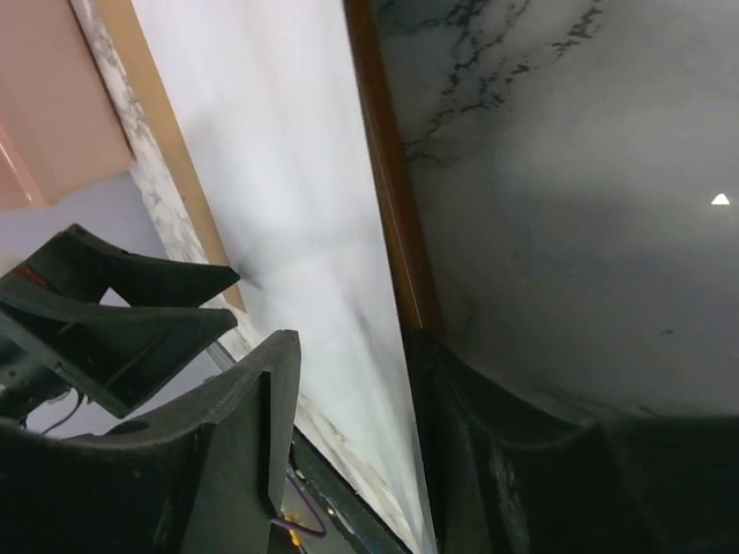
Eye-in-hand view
- Of the two, the spot at (536, 121) and the spot at (284, 155), which one is farther back? Reply in plain English.
- The spot at (284, 155), by depth.
- What distance is the spot at (364, 21) from the camera at? Roughly is fine. Reply in plain English.
- The spot at (364, 21) sits about 5 inches away.
- what is distance of the spot at (270, 54) to the camera
Roughly is fine. Reply in plain English.
- I'd say 6 inches.
- What distance is the spot at (128, 83) from the camera at? Roughly is fine. Reply in plain English.
- Somewhere near 16 inches.
- Checking: how far is the spot at (469, 45) from the spot at (284, 155)? Roughly is fine. Reply in plain English.
- Just about 4 inches.
